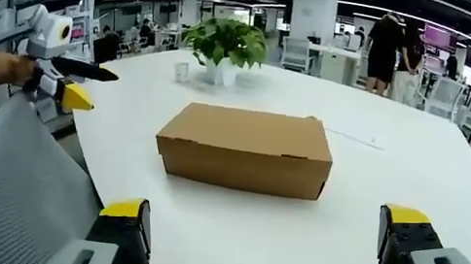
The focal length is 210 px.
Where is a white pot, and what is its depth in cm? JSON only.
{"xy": [221, 75], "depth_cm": 88.2}
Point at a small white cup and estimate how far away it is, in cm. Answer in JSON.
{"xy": [180, 67], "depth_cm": 88.8}
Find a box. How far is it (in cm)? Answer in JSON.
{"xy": [271, 154], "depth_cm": 30.6}
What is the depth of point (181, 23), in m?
5.74
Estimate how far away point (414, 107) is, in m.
2.34
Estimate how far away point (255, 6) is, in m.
5.80
